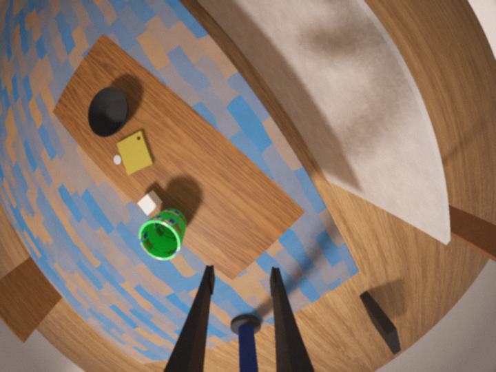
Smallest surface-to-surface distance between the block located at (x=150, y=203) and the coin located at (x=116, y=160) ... 9.7 centimeters
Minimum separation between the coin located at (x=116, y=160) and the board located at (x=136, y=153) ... 0.7 centimeters
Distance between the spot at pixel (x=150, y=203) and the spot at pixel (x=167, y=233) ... 8.5 centimeters
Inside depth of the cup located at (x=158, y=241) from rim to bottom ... 8.7 centimeters
